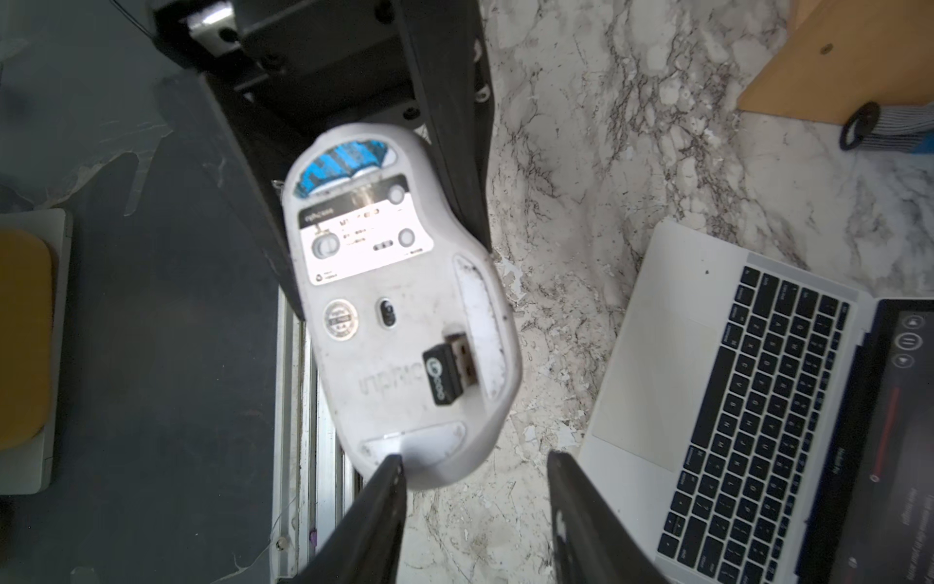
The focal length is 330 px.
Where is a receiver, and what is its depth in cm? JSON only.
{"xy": [451, 371], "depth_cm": 8.5}
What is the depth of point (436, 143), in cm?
9.8
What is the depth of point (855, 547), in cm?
27.1
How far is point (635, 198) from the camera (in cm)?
35.7
